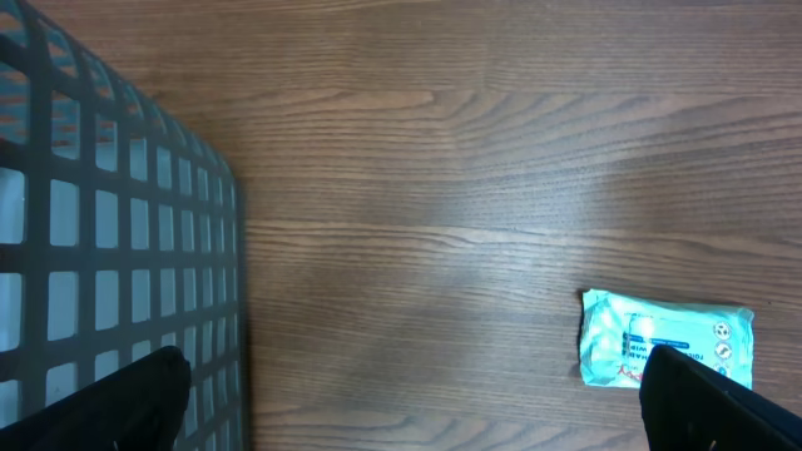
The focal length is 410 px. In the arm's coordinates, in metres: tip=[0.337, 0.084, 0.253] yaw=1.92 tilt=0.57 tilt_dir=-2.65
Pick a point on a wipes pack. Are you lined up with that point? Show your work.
Wipes pack: pixel (630, 323)
Spot straight below the gripper: (428, 299)
Error right in the image ≈ 0.157 m
Error up in the image ≈ -0.015 m
Image right, in the arm's axes = (cos(yaw), sin(yaw)) = (cos(1.92), sin(1.92)) = (-0.342, 0.940)
Image up, in the arm's axes = (-sin(yaw), cos(yaw)) = (-0.940, -0.342)
Move = error right * image right + error up * image up = 0.157 * (-0.342, 0.940) + (-0.015) * (-0.940, -0.342) = (-0.040, 0.153) m
Goal = tip + move = (0.337, 0.084) + (-0.040, 0.153) = (0.297, 0.237) m
Distance to move = sqrt((-0.040)^2 + 0.153^2) = 0.158 m
Lined up (within 0.02 m)? 0.158 >= 0.02, so no
